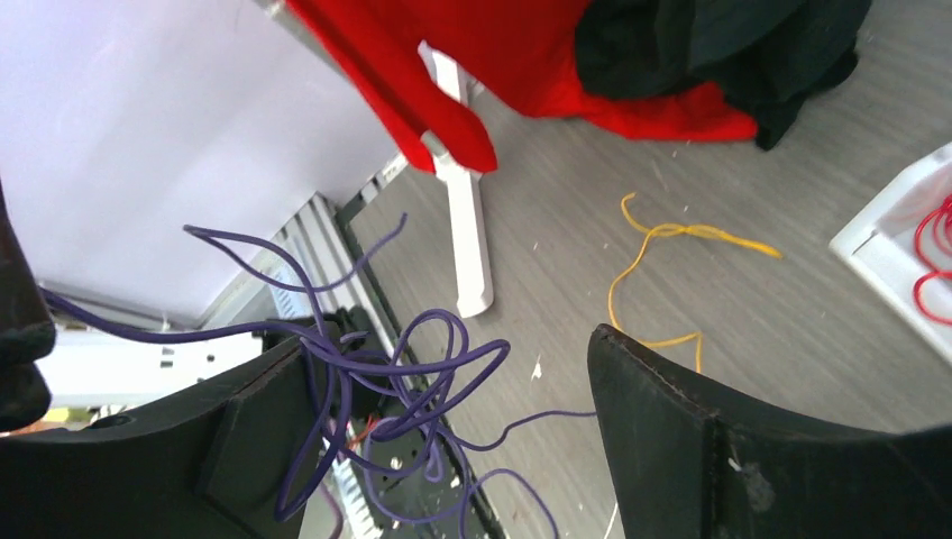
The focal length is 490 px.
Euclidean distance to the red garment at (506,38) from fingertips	339 mm
